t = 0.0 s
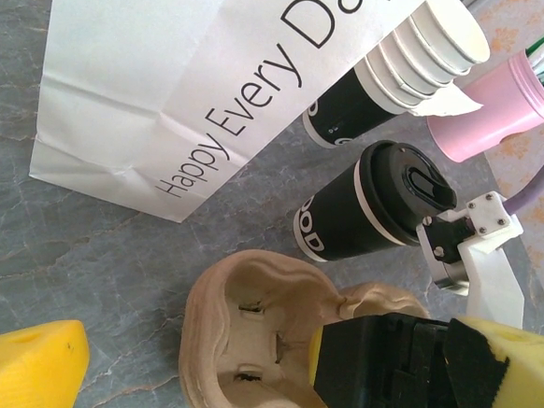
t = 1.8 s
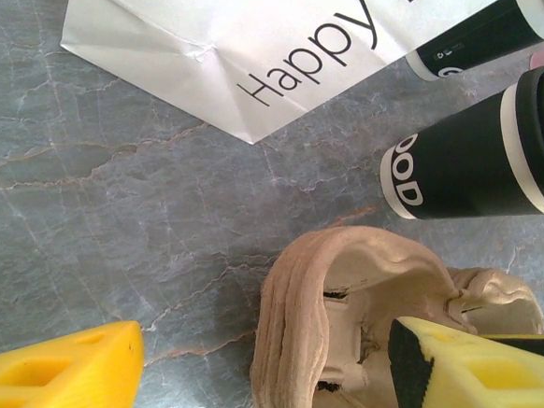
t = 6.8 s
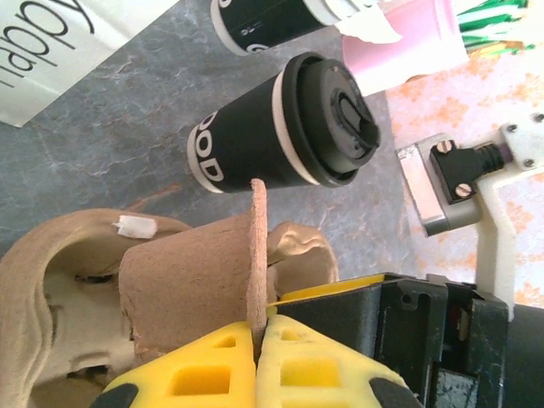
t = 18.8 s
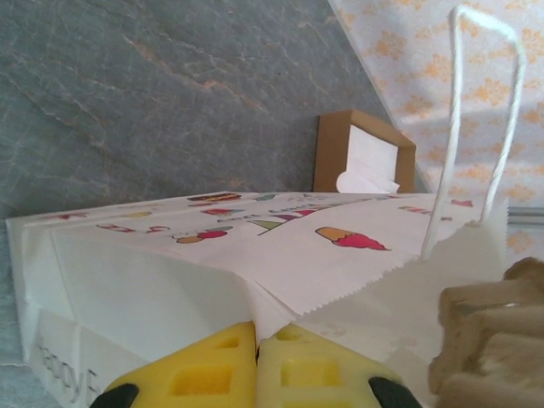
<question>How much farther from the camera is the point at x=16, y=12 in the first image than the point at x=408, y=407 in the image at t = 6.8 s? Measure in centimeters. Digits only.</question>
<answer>22.3</answer>
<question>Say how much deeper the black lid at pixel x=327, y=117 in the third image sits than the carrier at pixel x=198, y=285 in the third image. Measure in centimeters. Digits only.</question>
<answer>8.7</answer>
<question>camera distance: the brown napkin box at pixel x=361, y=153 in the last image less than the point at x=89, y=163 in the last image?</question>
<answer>No.</answer>
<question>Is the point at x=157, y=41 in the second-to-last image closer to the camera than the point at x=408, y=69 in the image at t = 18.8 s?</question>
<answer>Yes.</answer>
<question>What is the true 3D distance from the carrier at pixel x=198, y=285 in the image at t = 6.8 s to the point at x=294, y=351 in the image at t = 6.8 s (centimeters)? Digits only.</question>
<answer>5.8</answer>
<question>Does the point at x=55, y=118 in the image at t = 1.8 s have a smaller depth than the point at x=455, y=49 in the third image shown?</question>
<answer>Yes.</answer>
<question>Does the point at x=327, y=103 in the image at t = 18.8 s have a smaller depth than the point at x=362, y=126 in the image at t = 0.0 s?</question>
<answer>No.</answer>
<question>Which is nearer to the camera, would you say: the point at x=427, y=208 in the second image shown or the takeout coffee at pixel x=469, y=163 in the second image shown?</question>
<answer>takeout coffee at pixel x=469, y=163 in the second image shown</answer>
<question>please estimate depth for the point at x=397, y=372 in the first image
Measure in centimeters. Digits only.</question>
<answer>17.0</answer>
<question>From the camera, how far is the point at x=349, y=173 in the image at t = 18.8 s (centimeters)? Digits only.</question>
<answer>55.5</answer>
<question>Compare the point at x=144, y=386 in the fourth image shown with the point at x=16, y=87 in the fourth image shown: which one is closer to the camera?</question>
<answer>point at x=144, y=386 in the fourth image shown</answer>
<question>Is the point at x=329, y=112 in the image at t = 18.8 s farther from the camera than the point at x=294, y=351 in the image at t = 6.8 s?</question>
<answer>Yes.</answer>
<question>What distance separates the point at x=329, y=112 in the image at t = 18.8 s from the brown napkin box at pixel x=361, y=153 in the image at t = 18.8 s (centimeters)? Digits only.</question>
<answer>8.4</answer>
